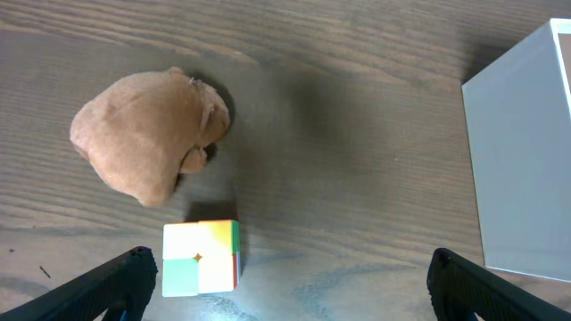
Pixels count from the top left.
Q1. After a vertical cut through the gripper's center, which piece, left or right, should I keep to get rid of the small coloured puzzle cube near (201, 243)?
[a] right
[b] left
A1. a

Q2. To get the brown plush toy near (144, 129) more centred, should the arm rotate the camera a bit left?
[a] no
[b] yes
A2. b

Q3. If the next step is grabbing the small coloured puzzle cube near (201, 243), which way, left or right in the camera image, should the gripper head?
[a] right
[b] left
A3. b

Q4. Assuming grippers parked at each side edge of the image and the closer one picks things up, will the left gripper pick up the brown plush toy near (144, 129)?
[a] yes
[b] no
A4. a

